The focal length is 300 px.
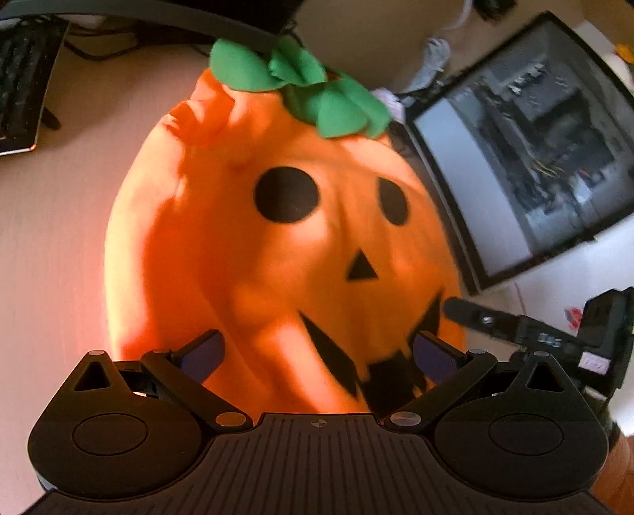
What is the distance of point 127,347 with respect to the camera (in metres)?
0.11

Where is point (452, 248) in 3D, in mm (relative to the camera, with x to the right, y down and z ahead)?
(216, -26, 445)

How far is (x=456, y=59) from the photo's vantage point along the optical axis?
0.42 m

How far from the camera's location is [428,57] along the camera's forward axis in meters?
0.42

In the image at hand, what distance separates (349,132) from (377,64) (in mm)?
275

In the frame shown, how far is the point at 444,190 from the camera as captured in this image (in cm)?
45.3

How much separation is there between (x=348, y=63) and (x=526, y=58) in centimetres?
30.8

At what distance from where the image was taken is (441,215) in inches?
18.19

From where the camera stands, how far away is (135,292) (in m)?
0.11

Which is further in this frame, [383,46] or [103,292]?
[383,46]

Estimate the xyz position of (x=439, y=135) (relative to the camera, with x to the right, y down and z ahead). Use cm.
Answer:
(21.3, -22.5, 45.9)

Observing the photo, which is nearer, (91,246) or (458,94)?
(91,246)

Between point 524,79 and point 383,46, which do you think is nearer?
point 524,79

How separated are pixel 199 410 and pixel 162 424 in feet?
0.04

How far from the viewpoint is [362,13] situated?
0.33 m

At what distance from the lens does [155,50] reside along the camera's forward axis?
233mm

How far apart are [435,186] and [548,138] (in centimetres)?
21.4

